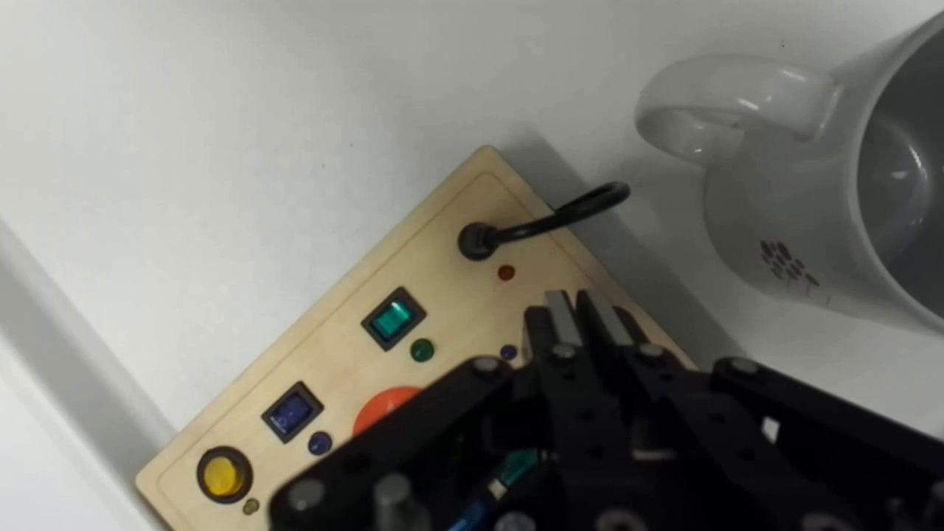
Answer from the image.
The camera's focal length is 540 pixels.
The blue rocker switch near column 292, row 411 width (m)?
0.014 m.

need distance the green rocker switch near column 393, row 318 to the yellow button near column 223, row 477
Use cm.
9.4 cm.

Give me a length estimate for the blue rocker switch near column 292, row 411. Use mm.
22 mm.

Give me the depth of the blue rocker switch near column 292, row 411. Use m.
0.207 m.

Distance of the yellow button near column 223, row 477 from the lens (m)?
0.211 m.

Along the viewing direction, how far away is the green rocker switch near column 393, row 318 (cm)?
19.8 cm.

